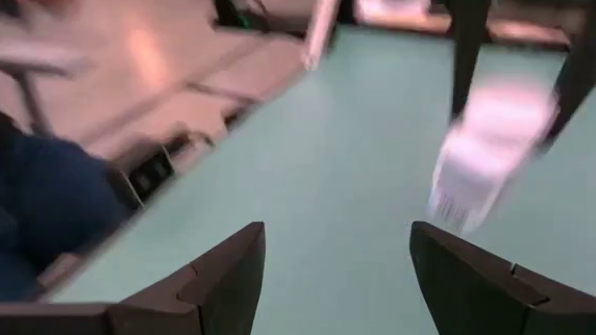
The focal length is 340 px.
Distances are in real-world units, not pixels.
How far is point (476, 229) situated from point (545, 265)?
0.157 feet

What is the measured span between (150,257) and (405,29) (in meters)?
0.51

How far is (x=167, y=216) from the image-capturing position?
27.8cm

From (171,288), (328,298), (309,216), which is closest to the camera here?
(171,288)

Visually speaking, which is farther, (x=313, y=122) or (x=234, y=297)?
(x=313, y=122)

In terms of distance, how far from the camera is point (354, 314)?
20.7cm

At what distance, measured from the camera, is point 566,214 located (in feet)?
0.84

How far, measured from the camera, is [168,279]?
67 mm

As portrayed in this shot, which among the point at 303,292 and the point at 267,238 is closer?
the point at 303,292

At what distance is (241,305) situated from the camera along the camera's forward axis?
0.261ft

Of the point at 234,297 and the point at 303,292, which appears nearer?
the point at 234,297

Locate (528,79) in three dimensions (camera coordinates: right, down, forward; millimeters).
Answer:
(293, -112, 420)

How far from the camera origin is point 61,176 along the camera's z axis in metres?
0.39

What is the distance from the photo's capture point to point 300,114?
39.1cm

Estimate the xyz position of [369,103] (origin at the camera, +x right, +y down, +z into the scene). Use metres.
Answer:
(0.085, -0.076, 0.401)

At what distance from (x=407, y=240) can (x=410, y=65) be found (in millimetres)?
315

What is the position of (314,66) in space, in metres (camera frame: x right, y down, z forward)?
(0.024, -0.147, 0.492)

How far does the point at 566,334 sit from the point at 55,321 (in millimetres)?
67

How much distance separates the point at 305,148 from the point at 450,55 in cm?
30.1

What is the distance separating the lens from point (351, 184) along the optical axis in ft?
0.97

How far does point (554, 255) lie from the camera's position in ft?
0.75

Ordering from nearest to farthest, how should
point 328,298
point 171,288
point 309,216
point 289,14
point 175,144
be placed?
point 171,288
point 328,298
point 309,216
point 175,144
point 289,14

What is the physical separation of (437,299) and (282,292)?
0.495 feet
